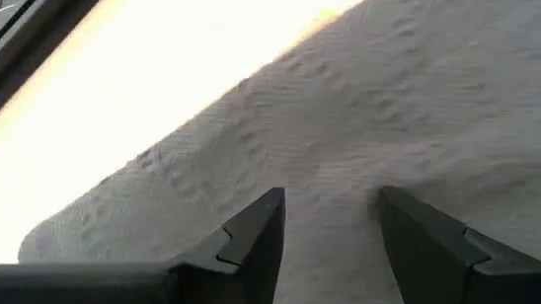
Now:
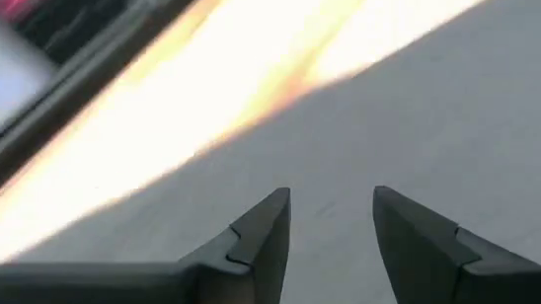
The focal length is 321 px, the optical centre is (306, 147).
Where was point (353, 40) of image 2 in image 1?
out of view
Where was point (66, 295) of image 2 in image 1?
on the gripper
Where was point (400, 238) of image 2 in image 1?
on the gripper
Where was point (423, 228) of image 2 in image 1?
on the gripper
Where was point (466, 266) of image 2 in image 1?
on the gripper
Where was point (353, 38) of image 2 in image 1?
out of view
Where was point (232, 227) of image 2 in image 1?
on the gripper
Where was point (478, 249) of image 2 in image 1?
on the gripper
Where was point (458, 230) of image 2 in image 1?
on the gripper
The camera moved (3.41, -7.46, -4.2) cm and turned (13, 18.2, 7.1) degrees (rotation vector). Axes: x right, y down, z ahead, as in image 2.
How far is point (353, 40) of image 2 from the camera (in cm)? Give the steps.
In image 1: out of view, so can't triangulate
Depth ≈ 25.7 cm
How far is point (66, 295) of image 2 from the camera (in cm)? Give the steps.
In image 1: it moves with the camera, so can't triangulate
Depth ≈ 3.5 cm
